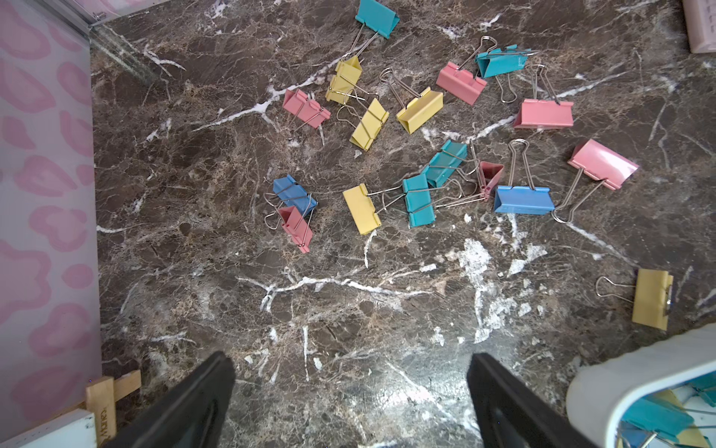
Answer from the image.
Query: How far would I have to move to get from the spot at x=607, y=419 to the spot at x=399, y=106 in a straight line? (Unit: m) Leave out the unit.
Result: 0.326
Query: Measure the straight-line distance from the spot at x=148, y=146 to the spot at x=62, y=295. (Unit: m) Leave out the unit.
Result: 0.214
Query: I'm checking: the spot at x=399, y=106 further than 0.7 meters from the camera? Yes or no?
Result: no
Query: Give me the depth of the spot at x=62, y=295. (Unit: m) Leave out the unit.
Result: 0.329
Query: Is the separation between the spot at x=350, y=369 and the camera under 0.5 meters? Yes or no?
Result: yes
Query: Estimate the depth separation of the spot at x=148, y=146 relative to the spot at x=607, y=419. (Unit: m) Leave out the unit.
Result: 0.159
